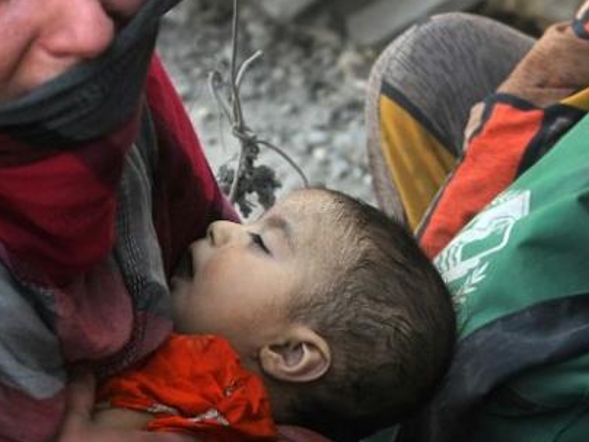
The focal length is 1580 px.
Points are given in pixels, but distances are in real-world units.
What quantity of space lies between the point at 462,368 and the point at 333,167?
2.19 meters

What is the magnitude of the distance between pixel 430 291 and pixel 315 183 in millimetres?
2046

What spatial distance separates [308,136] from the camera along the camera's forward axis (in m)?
4.70

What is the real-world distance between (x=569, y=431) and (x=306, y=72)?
2.79 meters

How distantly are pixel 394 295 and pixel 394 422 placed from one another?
219 millimetres

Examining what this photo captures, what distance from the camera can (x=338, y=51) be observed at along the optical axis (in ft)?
16.8

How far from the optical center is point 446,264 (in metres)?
2.64

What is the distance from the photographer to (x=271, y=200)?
2.79m

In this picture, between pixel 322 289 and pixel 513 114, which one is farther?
pixel 513 114

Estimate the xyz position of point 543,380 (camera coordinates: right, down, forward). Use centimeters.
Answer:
(36, 23, 234)

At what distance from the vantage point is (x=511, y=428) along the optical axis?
2412 millimetres

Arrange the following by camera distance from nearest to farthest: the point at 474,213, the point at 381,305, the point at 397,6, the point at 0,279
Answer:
the point at 0,279, the point at 381,305, the point at 474,213, the point at 397,6

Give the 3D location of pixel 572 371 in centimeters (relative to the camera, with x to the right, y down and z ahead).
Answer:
(40, 22, 233)

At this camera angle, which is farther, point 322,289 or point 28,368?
point 322,289

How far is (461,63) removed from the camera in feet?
10.7

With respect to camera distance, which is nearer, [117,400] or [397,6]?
[117,400]

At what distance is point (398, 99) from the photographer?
3198 mm

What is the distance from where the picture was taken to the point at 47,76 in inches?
68.1

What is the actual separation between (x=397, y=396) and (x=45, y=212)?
0.75 meters

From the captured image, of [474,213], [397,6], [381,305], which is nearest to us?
[381,305]

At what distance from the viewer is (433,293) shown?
93.5 inches

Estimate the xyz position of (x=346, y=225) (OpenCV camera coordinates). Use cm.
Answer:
(8, 1, 238)

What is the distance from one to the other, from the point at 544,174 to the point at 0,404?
1.13 meters
